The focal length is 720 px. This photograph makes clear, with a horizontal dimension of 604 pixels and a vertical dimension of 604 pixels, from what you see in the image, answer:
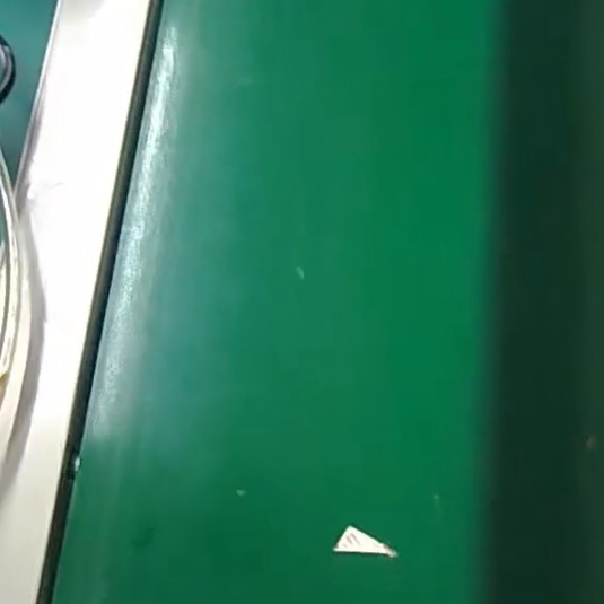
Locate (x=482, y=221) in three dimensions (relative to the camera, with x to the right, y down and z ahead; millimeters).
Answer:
(272, -124, 1109)

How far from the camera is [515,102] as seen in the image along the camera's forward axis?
1060 millimetres

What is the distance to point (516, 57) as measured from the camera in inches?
40.69

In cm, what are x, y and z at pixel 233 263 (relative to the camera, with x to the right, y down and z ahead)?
(-12.7, -7.2, 130.0)

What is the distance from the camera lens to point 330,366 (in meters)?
1.222

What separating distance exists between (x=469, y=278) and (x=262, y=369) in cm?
37.5

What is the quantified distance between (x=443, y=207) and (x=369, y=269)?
0.154m

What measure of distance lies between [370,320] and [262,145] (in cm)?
41.3

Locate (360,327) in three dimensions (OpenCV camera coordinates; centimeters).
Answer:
(9.6, 4.1, 121.7)

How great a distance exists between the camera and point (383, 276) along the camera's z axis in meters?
1.175

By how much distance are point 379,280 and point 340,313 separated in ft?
0.309

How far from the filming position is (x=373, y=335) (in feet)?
4.006

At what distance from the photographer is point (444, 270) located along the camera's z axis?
3.732 feet

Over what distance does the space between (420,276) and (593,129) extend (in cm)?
32.5

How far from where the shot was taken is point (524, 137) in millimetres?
1065

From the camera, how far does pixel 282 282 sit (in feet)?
4.170

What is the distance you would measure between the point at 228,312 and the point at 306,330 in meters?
0.143

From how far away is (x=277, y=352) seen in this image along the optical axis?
4.088 feet
